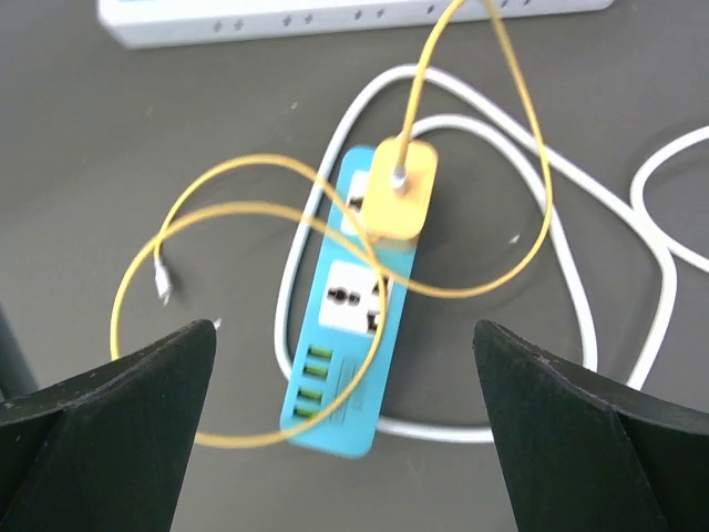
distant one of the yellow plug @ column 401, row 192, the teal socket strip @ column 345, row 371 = teal socket strip
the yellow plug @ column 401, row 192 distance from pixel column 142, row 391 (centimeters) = 12
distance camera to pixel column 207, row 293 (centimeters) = 27
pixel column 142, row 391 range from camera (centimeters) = 10
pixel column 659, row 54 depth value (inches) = 10
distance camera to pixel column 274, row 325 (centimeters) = 26
